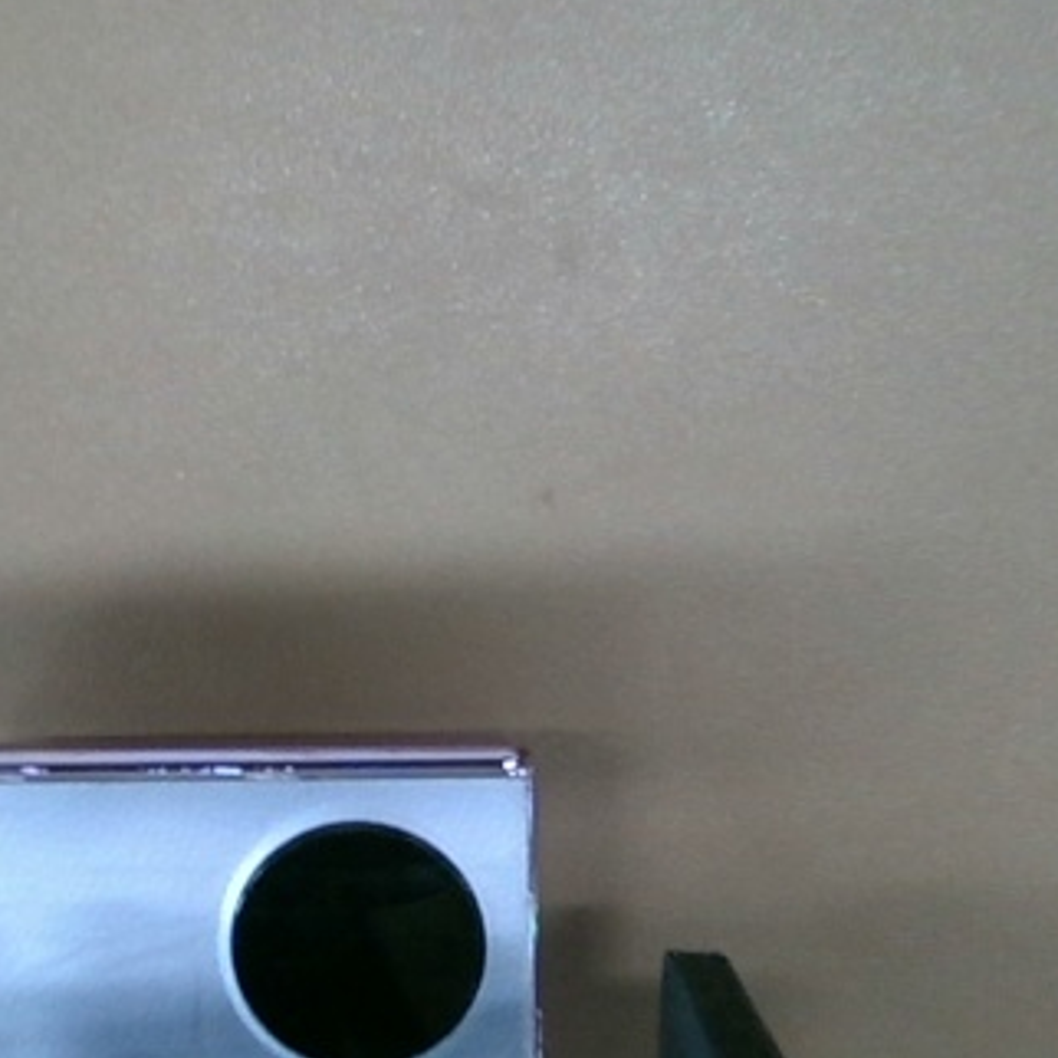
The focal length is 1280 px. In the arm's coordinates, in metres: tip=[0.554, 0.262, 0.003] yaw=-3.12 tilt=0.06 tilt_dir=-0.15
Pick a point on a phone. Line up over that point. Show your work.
Phone: at (251, 1016)
Going straight down, the gripper lands at: (288, 978)
Offset right in the picture ~ -0.005 m
Offset up in the picture ~ -0.004 m
Picture right, in the arm's axes = (cos(yaw), sin(yaw)) = (cos(-3.12), sin(-3.12)) = (-1.000, -0.022)
Picture up, in the arm's axes = (-sin(yaw), cos(yaw)) = (0.022, -1.000)
Move = offset right * picture right + offset up * picture up = -0.005 * (-1.000, -0.022) + (-0.004) * (0.022, -1.000) = (0.005, 0.004) m
Goal = tip + move = (0.554, 0.262) + (0.005, 0.004) = (0.559, 0.266) m
Distance to move = sqrt(0.005**2 + 0.004**2) = 0.006 m
Lined up before the move (within 0.02 m)? 0.006 < 0.02, so yes
